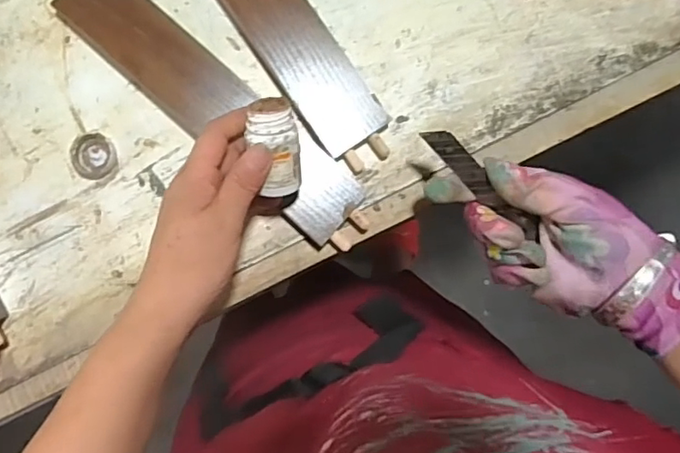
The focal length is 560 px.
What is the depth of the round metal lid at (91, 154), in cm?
39.7
